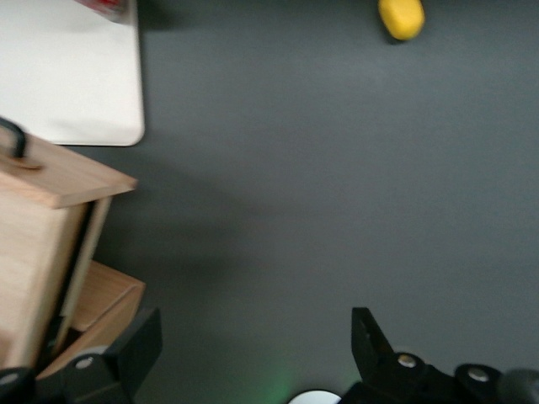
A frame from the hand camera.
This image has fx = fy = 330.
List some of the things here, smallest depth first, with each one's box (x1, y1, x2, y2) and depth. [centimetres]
white board: [0, 0, 144, 146], 55.8 cm
wooden box: [39, 262, 145, 378], 56.3 cm

